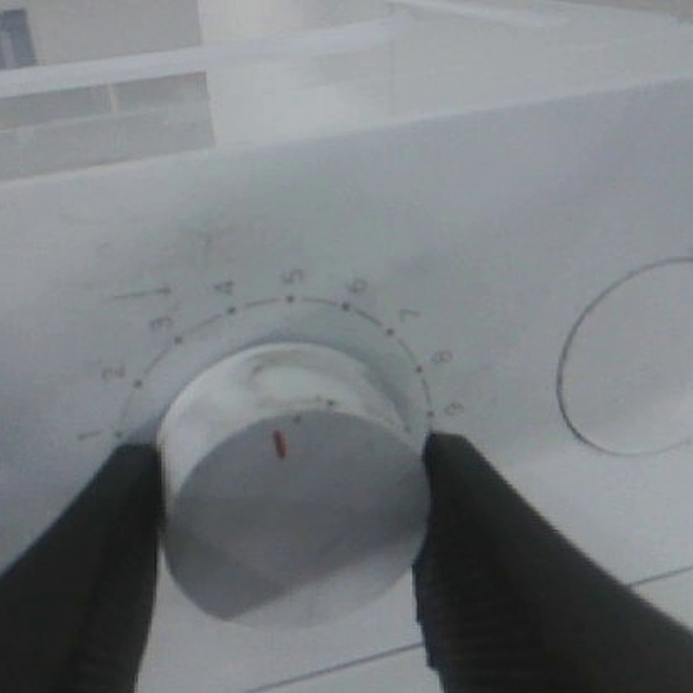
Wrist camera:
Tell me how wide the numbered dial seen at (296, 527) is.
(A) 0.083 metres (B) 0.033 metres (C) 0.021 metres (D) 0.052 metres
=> (B) 0.033 metres
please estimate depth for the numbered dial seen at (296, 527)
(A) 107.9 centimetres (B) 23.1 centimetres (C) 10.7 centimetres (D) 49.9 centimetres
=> (C) 10.7 centimetres
